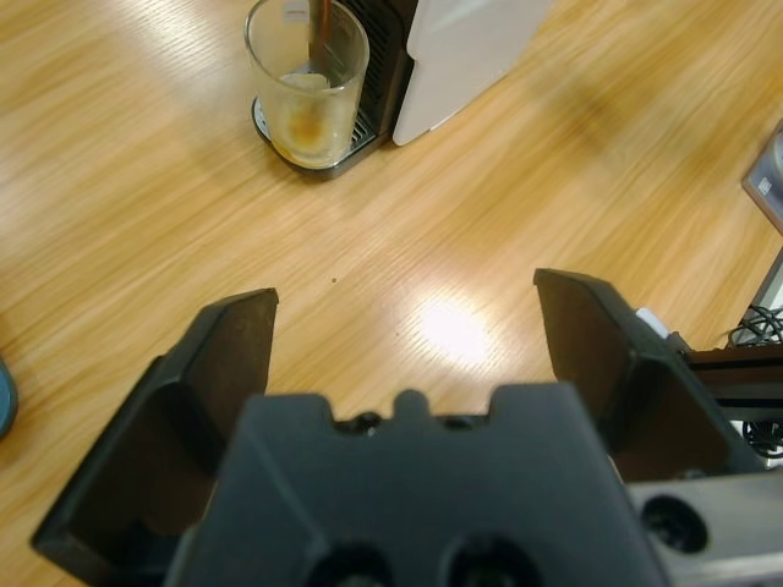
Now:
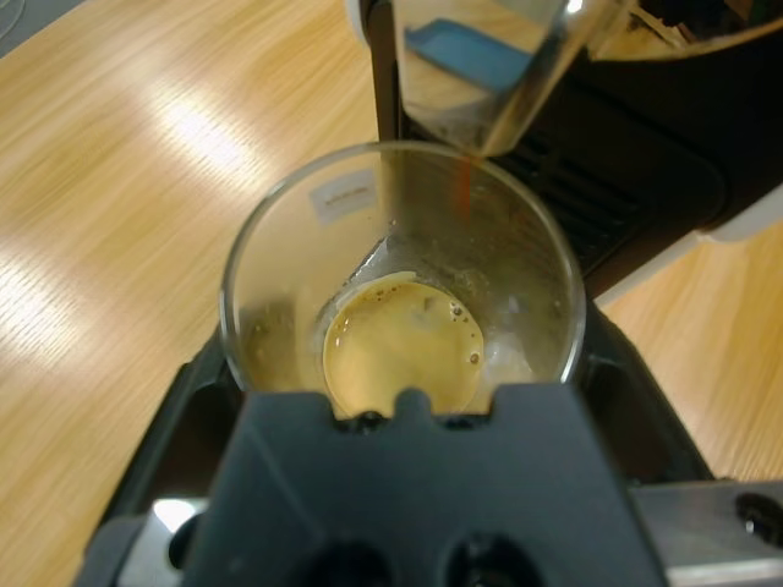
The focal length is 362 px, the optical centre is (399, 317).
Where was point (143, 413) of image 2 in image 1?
[146, 125]
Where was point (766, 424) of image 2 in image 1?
[484, 222]
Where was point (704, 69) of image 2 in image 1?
out of view
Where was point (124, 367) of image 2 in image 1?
[135, 98]
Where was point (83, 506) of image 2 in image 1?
[103, 163]
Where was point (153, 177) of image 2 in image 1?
out of view
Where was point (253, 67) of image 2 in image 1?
out of view
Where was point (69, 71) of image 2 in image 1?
out of view
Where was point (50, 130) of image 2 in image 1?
out of view
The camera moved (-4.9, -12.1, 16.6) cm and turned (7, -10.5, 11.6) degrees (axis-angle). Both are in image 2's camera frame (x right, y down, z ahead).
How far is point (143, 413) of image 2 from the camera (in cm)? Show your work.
In image 1: (146, 125)
Lens distortion: small
Without the rotation = (146, 125) rotated by (-7, 10.5, -11.6) degrees = (219, 234)
Shift in y = 234 − 413 = -179 px
Pixels from centre = 234 − 317 = -83 px
Depth = (focal length × move down − pixels from centre × move ahead) ÷ shift = (362 × (-12.1) − (-83) × 16.6) ÷ (-179) = (-4380.2 − (-1377.8)) ÷ (-179) = -3002.4 ÷ (-179) = 16.8 cm
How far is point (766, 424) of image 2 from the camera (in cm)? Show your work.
In image 1: (484, 222)
Lens distortion: too large to triangulate
Estimated depth ≈ 16.9 cm
